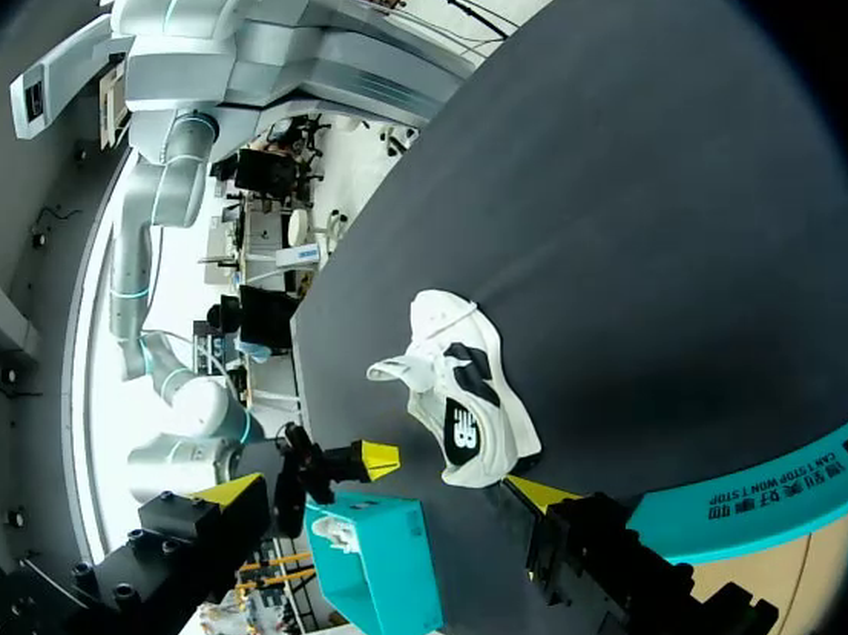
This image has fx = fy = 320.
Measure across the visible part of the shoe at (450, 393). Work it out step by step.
Physical size ≈ 13.3 cm
Opposite edges: (417, 418), (501, 356)
Apparent size = √((501 − 417)² + (418 − 356)²) = 104 px
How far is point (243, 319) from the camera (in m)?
2.15
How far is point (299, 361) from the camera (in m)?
1.17
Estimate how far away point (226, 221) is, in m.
3.35
